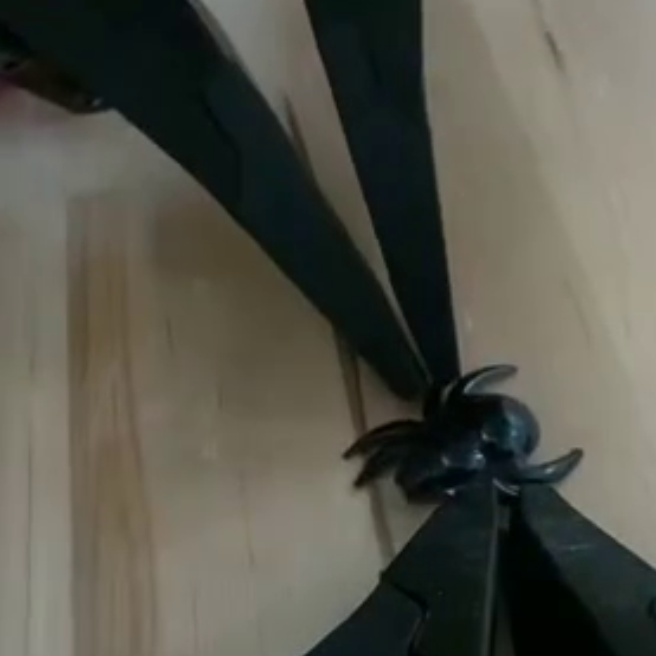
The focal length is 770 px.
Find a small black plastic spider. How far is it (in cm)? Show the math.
Location: (474, 439)
Edge pixels: (362, 469), (536, 420)
Size in the image = √((536 - 362)² + (469 - 420)²) = 181 px
Real size ≈ 2.7 cm
Distance from the camera = focal length × real size / size in the image = 770 × 2.7 / 181 = 11.5 cm
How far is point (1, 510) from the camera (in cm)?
11.3
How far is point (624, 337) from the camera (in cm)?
12.4
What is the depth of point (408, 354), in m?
0.113
